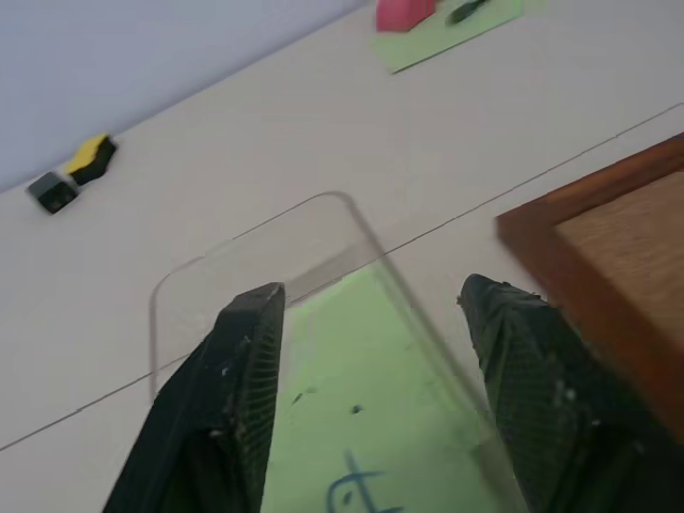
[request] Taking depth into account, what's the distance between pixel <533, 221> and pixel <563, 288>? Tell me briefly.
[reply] ~4.3 centimetres
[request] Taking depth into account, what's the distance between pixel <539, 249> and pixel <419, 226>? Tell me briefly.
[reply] ~7.3 centimetres
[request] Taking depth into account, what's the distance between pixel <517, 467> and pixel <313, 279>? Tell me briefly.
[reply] ~17.9 centimetres
